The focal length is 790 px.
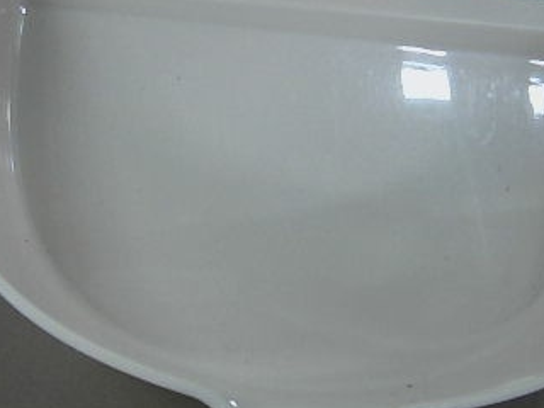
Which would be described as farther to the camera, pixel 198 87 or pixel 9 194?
pixel 198 87

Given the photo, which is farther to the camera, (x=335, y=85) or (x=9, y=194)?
(x=335, y=85)

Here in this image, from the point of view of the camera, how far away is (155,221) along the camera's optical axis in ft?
0.865

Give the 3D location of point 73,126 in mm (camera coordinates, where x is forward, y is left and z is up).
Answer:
(273, 69, 27)

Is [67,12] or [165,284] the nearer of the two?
[165,284]

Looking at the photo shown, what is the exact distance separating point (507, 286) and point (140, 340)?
0.122 meters

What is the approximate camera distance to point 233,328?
253 millimetres

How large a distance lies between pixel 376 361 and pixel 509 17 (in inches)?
5.42

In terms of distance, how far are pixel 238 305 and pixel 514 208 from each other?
10.1 cm

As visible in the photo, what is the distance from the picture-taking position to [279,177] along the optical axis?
0.893 ft

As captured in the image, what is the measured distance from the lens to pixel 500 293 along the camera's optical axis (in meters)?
0.264

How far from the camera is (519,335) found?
255mm

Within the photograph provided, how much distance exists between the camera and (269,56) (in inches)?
11.30

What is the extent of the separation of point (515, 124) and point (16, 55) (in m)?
0.180

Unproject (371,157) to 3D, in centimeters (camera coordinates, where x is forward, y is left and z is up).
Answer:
(27.7, -3.5, 1.6)

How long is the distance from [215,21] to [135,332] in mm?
117

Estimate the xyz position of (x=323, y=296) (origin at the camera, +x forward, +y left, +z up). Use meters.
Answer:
(0.260, -0.017, -0.030)

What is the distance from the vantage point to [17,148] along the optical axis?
10.48 inches

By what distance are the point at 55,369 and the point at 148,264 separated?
4.4cm

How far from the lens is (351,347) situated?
25.4cm

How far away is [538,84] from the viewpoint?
11.46 inches
